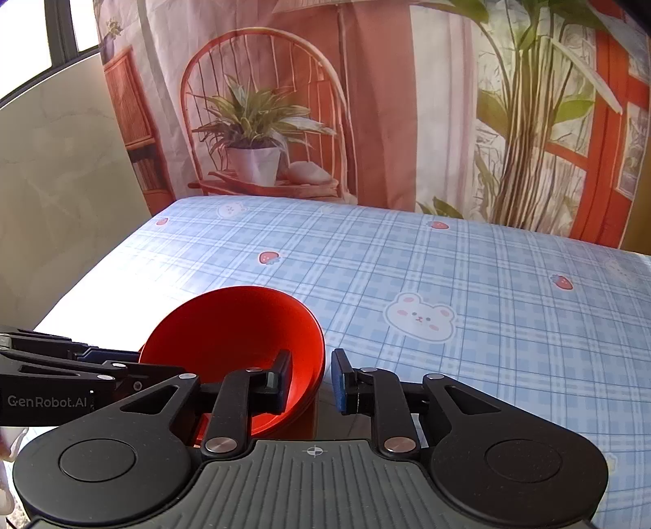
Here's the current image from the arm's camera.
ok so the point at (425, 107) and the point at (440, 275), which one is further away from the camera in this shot the point at (425, 107)
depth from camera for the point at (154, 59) 51.1 centimetres
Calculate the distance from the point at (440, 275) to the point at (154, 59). 77.2 centimetres
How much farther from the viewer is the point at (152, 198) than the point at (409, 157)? 41.7 centimetres
